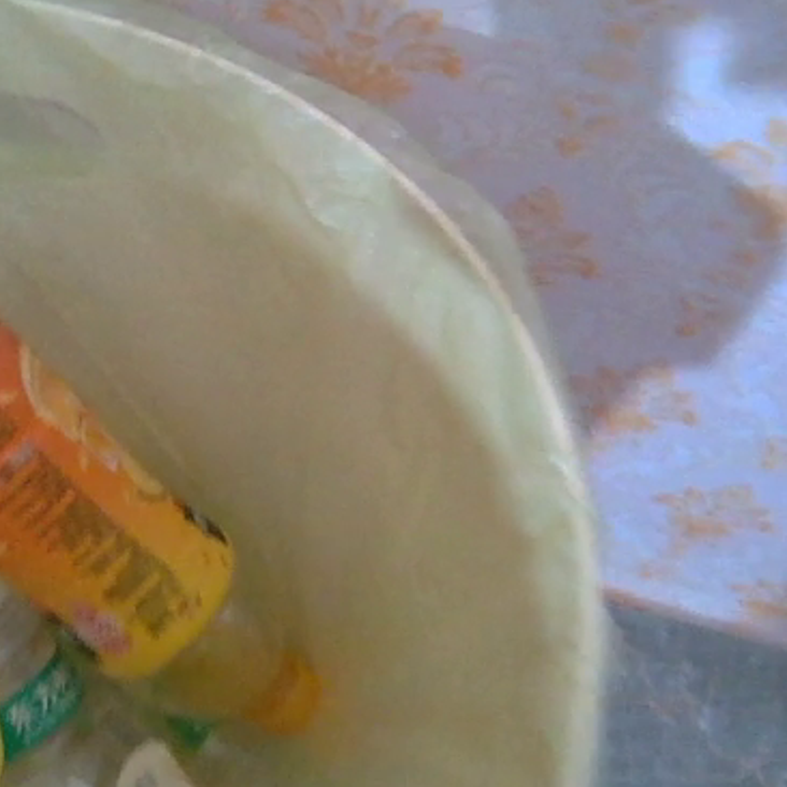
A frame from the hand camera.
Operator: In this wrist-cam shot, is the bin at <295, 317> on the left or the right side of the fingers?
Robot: left
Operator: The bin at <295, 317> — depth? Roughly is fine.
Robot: 24 centimetres
